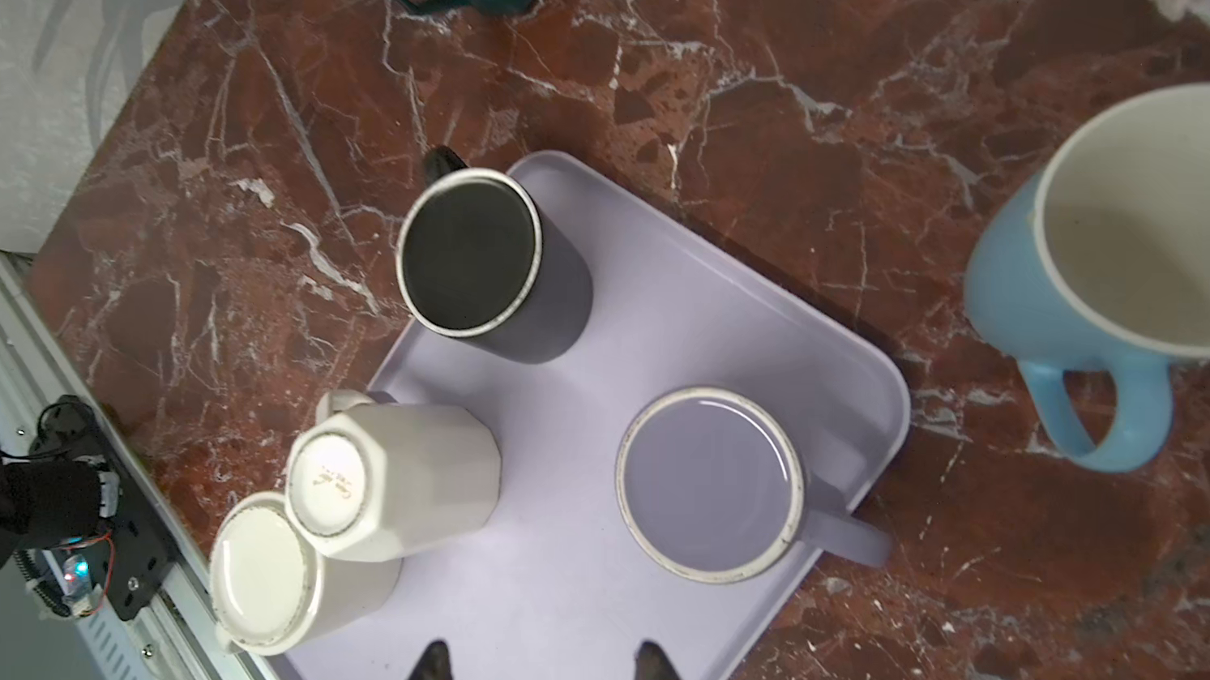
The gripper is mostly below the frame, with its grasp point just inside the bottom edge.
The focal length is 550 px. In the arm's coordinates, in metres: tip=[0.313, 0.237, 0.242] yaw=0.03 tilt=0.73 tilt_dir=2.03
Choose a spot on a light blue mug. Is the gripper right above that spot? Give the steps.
Light blue mug: pixel (1141, 241)
Spot straight below the gripper: (660, 549)
Error right in the image ≈ 0.198 m
Error up in the image ≈ 0.120 m
Image right, in the arm's axes = (cos(yaw), sin(yaw)) = (cos(0.03), sin(0.03)) = (1.000, 0.030)
Image up, in the arm's axes = (-sin(yaw), cos(yaw)) = (-0.030, 1.000)
Move = error right × image right + error up × image up = 0.198 × (1.000, 0.030) + 0.120 × (-0.030, 1.000) = (0.194, 0.126) m
New position = tip + move = (0.313, 0.237) + (0.194, 0.126) = (0.507, 0.363) m
Distance to move = √(0.194² + 0.126²) = 0.231 m
Lined up (within 0.02 m)? 0.231 ≥ 0.02, so no
